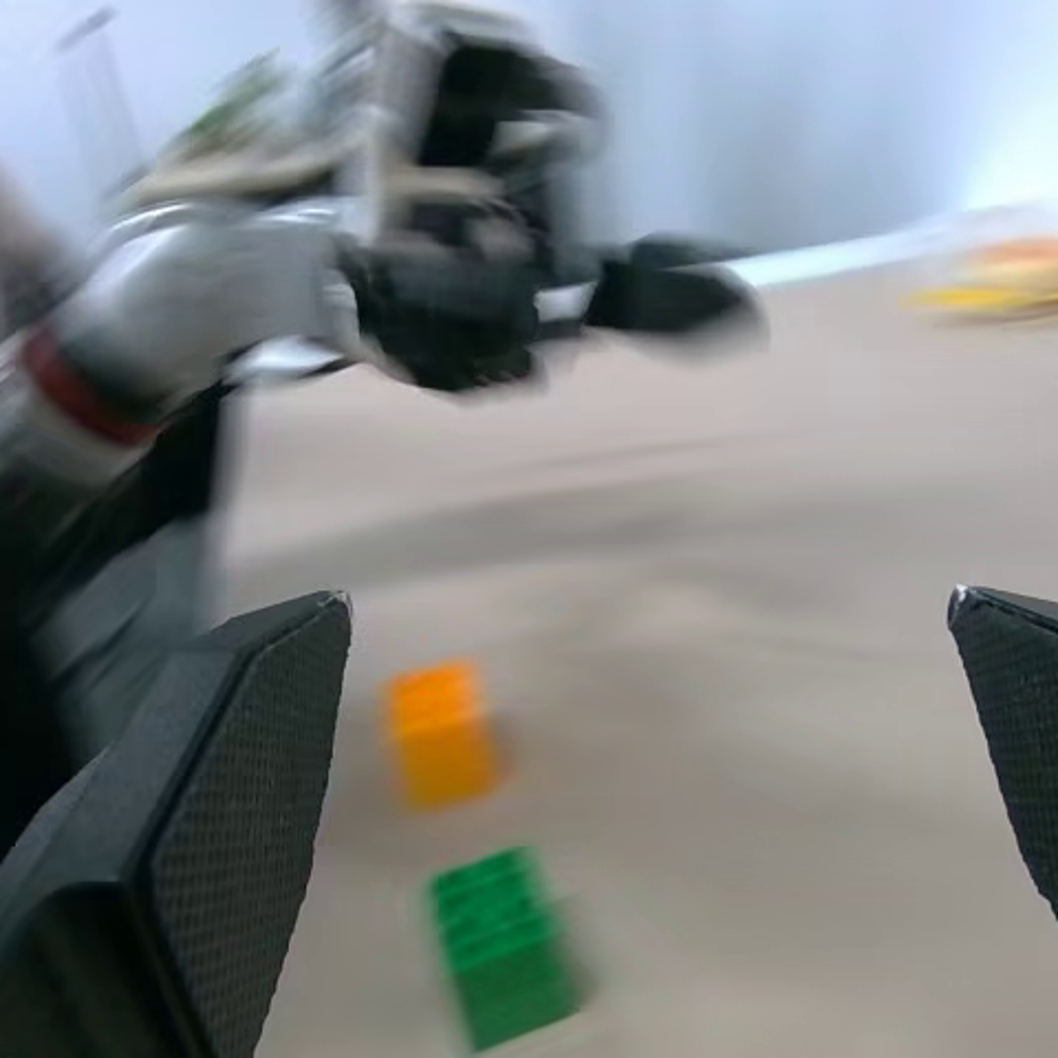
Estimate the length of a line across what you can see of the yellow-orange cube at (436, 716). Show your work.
Real span ~ 4.6 cm
Edges: (425, 668), (458, 801)
Span in the image = sqrt((458 - 425)**2 + (801 - 668)**2) = 137 px
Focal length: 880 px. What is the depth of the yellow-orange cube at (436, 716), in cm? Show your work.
Depth = focal length * real span / span in the image = 880 * 4.6 / 137 = 29.5 cm
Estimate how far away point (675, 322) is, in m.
0.329
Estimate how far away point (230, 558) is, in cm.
47.6
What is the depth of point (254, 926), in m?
0.071
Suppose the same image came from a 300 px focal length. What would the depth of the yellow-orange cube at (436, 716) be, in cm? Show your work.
Depth = focal length * real span / span in the image = 300 * 4.6 / 137 = 10.1 cm
